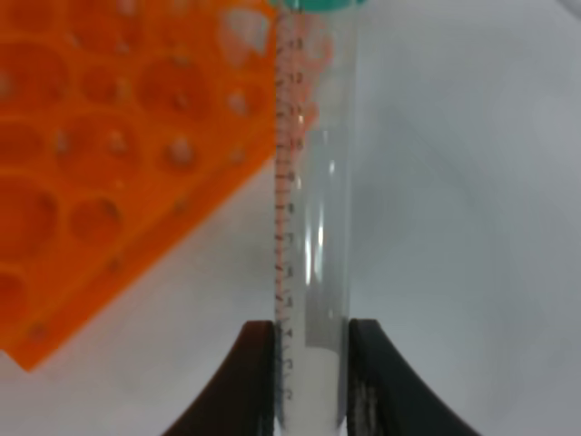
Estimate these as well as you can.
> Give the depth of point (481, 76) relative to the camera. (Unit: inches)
12.5 inches
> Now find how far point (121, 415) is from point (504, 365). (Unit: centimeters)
7.0 centimeters
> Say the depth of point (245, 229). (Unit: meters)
0.251 meters
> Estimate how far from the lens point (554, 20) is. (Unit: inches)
13.7 inches
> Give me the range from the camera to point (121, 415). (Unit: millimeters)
102 millimeters
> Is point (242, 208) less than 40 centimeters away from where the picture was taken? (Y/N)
Y
